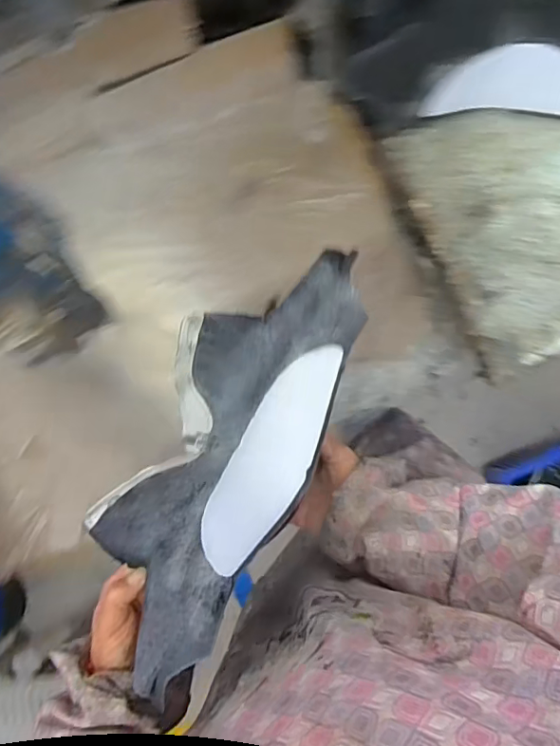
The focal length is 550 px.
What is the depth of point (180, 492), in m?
0.450
